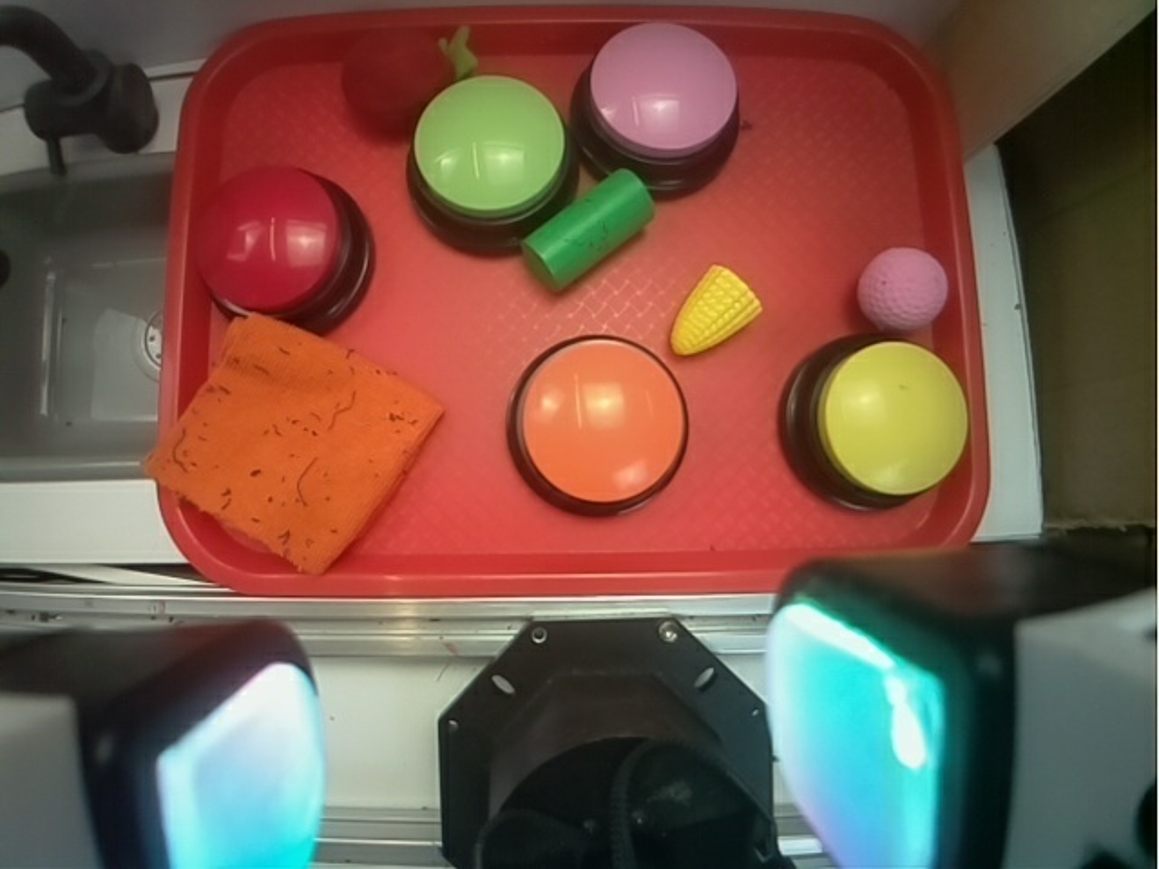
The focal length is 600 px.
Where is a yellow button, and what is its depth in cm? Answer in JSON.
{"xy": [888, 419], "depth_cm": 26.8}
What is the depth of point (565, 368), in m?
0.279
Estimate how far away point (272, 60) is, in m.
0.315
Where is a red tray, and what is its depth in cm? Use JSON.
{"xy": [455, 545], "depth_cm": 30.7}
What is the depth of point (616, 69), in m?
0.279
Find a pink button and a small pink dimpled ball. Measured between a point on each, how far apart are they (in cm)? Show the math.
Pink button: pixel (665, 89), depth: about 27.6 cm
Small pink dimpled ball: pixel (904, 288), depth: about 27.3 cm
Difference in the image plane: about 14.7 cm
Depth difference = 27.6 - 27.3 = 0.3 cm
Distance = sqrt(difference in the image plane^2 + depth difference^2) = sqrt(14.7^2 + 0.3^2) = 14.7 cm
